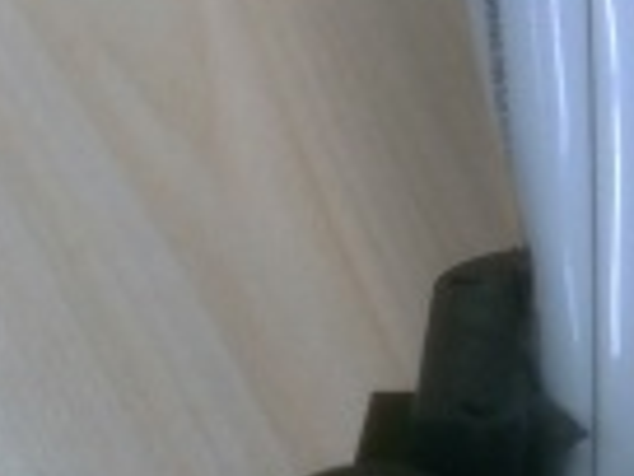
If I'm looking through this camera, how far away is the tube at pixel (608, 58)?
1) 11 centimeters 2) 7 centimeters
2
If I'm looking through this camera, how far away is the spot at (608, 198)?
1) 7 centimeters 2) 4 centimeters
1
If I'm looking through this camera, how far away is the spot at (30, 329)?
1) 30 centimeters 2) 111 centimeters 3) 58 centimeters 4) 16 centimeters
4
